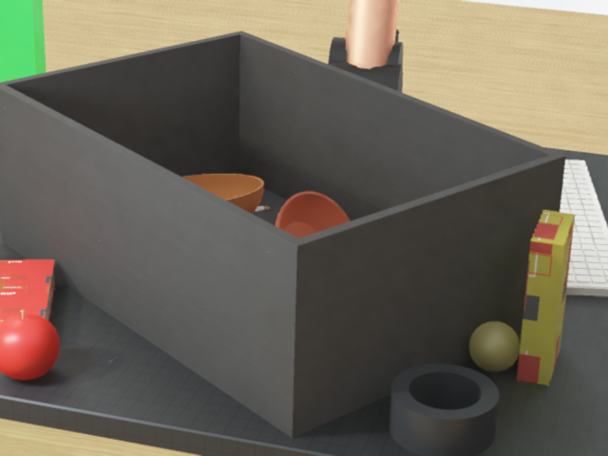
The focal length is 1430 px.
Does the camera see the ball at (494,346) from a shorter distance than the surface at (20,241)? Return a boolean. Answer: True
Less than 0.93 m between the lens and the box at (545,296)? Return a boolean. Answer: False
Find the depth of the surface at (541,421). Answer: 1.53 m
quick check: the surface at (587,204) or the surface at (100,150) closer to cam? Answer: The surface at (100,150)
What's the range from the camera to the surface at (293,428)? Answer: 1.48 m
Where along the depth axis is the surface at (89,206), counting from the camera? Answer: 1.69 m
